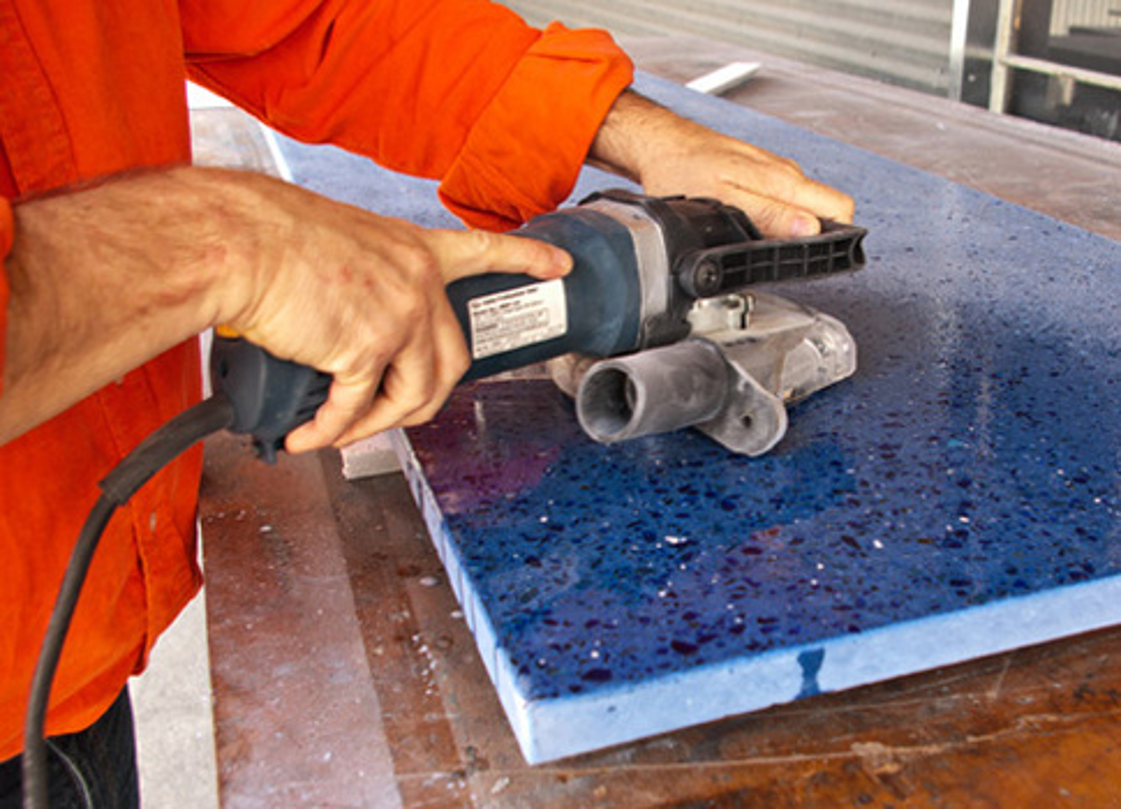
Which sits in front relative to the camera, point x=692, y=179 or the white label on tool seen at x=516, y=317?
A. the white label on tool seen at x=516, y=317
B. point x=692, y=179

A

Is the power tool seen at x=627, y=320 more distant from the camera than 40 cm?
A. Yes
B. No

A

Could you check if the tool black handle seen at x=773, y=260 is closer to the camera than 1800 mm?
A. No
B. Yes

B

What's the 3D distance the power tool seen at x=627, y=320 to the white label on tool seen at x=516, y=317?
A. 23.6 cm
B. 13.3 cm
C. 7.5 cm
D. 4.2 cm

C

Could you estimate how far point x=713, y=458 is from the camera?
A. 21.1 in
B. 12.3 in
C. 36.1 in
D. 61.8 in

C

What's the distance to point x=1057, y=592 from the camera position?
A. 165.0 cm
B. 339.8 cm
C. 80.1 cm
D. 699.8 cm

C

